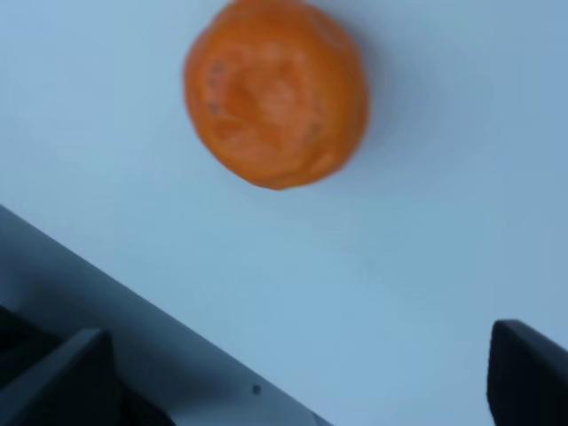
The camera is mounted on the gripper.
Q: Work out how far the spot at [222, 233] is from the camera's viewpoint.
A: 26.7 cm.
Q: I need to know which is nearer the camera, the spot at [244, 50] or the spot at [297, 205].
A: The spot at [244, 50].
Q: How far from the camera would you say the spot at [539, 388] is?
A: 9.8 cm.
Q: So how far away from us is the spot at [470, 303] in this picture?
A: 26.2 cm.
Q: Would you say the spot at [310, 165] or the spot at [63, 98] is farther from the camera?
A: The spot at [63, 98].
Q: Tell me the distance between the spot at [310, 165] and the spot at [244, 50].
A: 4.8 cm.
